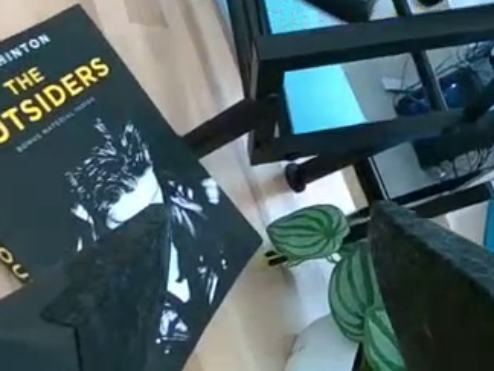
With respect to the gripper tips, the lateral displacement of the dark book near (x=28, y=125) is 12.4 centimeters to the left.
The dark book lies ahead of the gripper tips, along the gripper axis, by 16.2 centimeters.
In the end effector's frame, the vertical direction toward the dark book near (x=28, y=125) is down.
